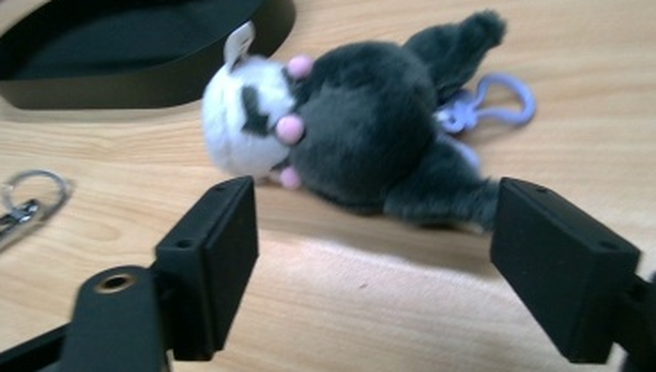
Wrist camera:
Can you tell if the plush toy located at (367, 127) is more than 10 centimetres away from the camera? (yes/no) Yes
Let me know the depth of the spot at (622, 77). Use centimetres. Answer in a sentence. From where the picture was taken, the spot at (622, 77) is about 16.5 centimetres away.
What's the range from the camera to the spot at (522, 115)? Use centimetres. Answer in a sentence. The z-distance from the camera to the spot at (522, 115) is 16.6 centimetres.
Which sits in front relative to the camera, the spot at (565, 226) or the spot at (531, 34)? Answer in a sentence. Comparing the spot at (565, 226) with the spot at (531, 34), the nearer to the camera is the spot at (565, 226).
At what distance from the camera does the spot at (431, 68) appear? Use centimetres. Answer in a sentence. Measured from the camera, the spot at (431, 68) is 15.2 centimetres away.
